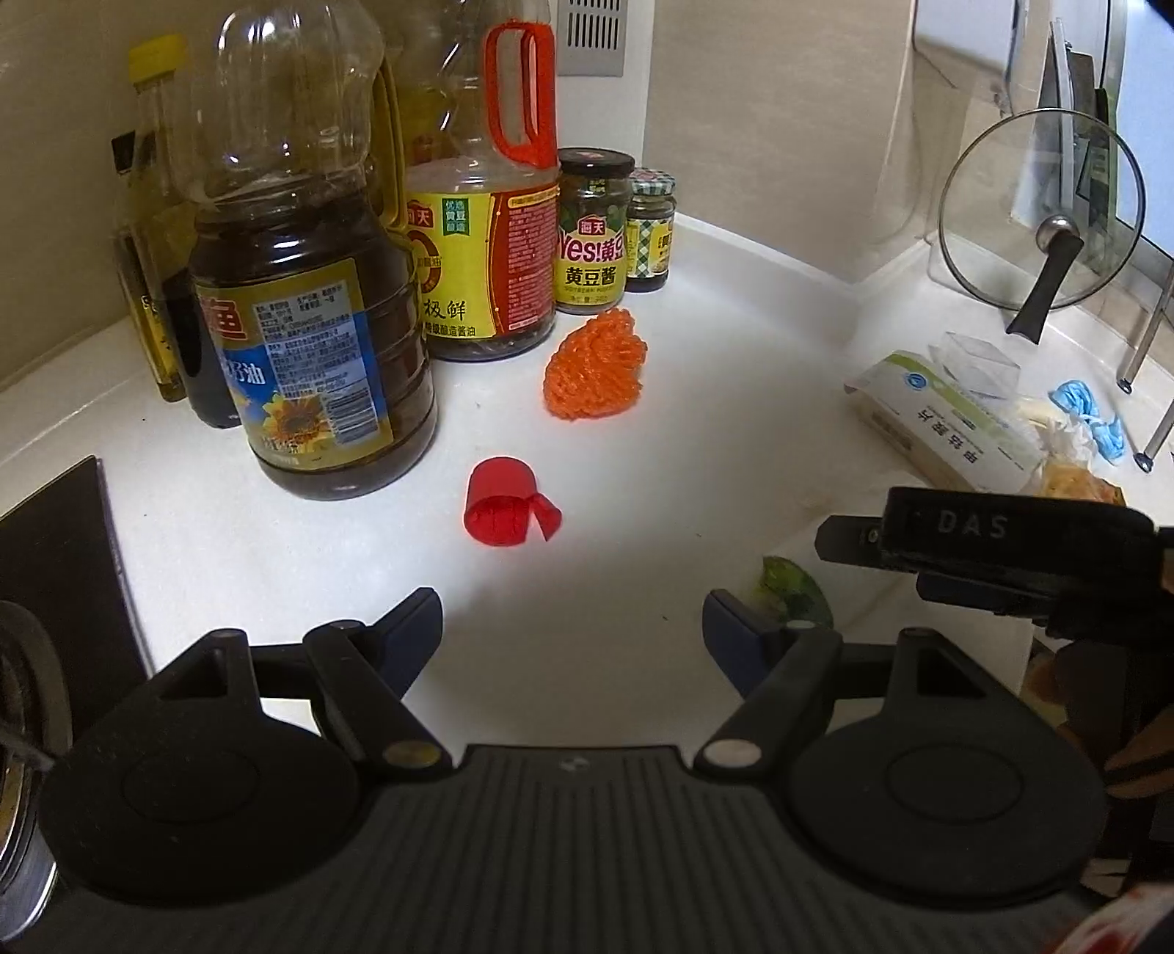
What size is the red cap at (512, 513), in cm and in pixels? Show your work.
Real size ≈ 4.2 cm
Endpoints: (511, 547), (515, 458)
Size in pixels = √((515 − 511)² + (547 − 458)²) = 89 px
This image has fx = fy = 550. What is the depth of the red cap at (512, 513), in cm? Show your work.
Depth = focal length × real size / size in pixels = 550 × 4.2 / 89 = 26.0 cm
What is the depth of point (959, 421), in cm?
29.3
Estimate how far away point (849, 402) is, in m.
0.355
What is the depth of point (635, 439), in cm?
31.4
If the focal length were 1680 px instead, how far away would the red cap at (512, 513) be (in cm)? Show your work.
Depth = focal length × real size / size in pixels = 1680 × 4.2 / 89 = 79.3 cm
